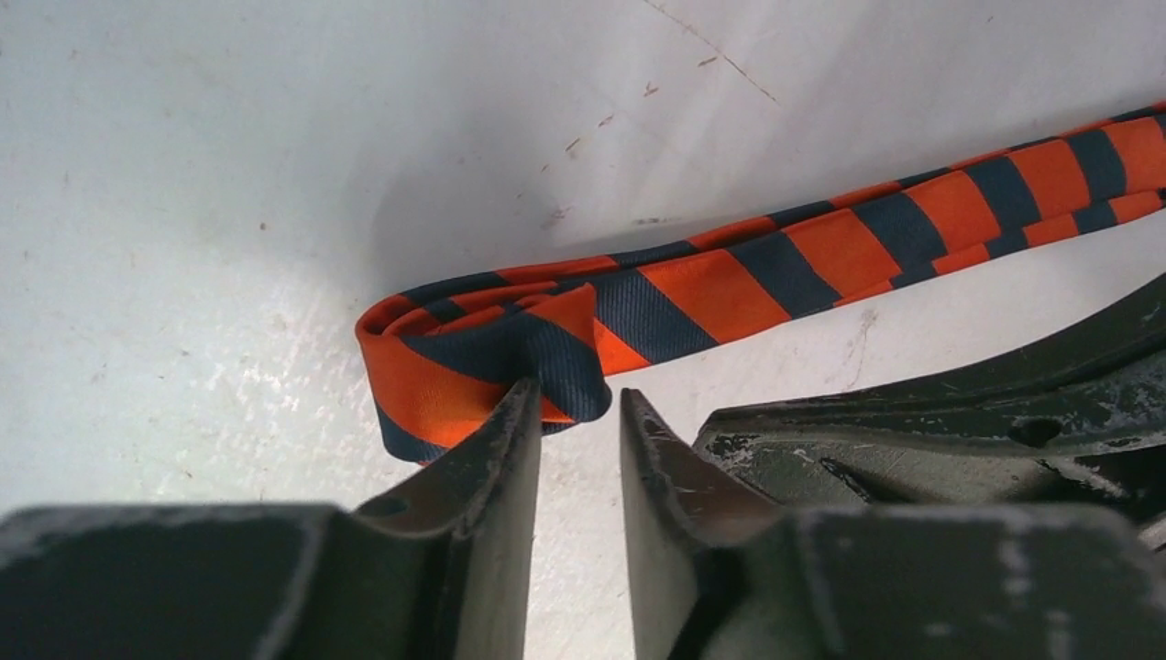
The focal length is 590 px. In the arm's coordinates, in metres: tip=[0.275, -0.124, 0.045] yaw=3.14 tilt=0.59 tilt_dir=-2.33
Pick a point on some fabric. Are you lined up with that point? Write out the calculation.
Fabric: pixel (572, 322)
Spot straight below the gripper: (575, 399)
Error right in the picture ≈ 0.002 m
Error up in the picture ≈ 0.019 m
Picture right, in the arm's axes = (cos(yaw), sin(yaw)) = (cos(3.14), sin(3.14)) = (-1.000, 0.002)
Picture up, in the arm's axes = (-sin(yaw), cos(yaw)) = (-0.002, -1.000)
Move = error right · picture right + error up · picture up = 0.002 · (-1.000, 0.002) + 0.019 · (-0.002, -1.000) = (-0.002, -0.019) m
Goal = tip + move = (0.275, -0.124) + (-0.002, -0.019) = (0.273, -0.143) m
Length of the move = √((-0.002)² + (-0.019)²) = 0.019 m
Lined up (within 0.02 m)? 0.019 < 0.02, so yes
